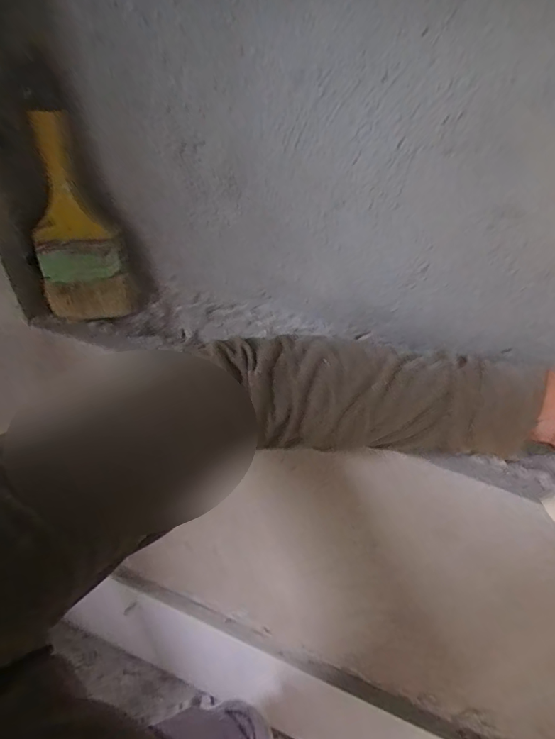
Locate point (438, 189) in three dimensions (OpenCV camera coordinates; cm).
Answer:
(11.0, -12.4, 30.9)

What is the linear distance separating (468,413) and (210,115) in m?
0.281

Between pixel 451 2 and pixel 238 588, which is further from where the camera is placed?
pixel 238 588

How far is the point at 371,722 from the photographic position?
1130 millimetres

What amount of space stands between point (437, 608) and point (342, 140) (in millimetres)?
476

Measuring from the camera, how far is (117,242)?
0.419 meters

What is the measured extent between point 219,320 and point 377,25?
270 mm

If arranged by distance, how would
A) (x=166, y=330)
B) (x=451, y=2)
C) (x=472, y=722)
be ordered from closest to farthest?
(x=451, y=2) < (x=166, y=330) < (x=472, y=722)

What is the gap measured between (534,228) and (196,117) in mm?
253

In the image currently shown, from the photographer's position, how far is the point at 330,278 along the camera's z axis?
0.387 m

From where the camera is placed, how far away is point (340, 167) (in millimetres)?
324

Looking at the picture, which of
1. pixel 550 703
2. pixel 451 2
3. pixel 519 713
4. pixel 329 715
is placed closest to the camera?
pixel 451 2

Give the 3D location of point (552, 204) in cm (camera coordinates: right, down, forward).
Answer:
(17.6, -10.5, 28.8)

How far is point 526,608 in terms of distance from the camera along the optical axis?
0.427 m

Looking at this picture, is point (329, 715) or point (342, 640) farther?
point (329, 715)

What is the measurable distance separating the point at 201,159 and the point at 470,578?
1.467 ft

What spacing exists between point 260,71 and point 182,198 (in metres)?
0.123

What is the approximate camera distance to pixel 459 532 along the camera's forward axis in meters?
0.395

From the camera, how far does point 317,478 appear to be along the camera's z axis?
0.421 metres

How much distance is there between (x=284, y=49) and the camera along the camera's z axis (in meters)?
0.288

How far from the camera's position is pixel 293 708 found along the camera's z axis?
115.6 cm

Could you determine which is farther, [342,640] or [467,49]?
[342,640]

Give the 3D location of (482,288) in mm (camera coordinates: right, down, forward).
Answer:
(155, -62, 343)
